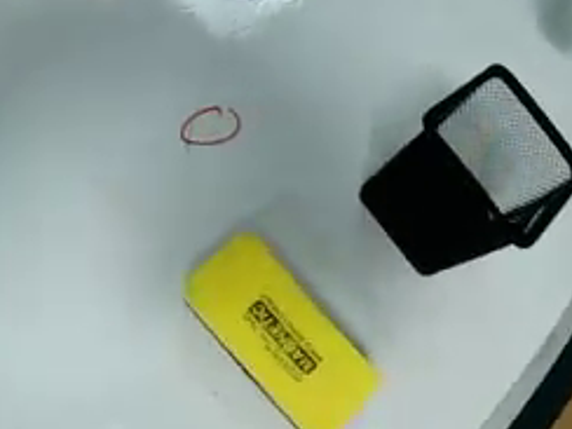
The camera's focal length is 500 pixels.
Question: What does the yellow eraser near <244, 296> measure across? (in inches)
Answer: Around 2.0 inches

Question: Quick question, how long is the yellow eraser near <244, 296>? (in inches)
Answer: Around 4.4 inches

